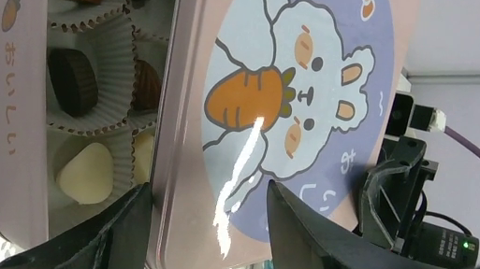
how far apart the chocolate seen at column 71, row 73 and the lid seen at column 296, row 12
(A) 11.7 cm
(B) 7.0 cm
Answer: (A)
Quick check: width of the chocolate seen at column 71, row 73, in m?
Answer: 0.023 m.
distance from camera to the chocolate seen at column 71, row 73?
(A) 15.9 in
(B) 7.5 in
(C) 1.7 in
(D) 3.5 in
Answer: (B)
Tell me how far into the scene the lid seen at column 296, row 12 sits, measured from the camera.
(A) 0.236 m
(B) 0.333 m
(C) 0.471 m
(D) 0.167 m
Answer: (D)
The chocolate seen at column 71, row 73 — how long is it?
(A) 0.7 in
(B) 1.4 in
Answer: (B)
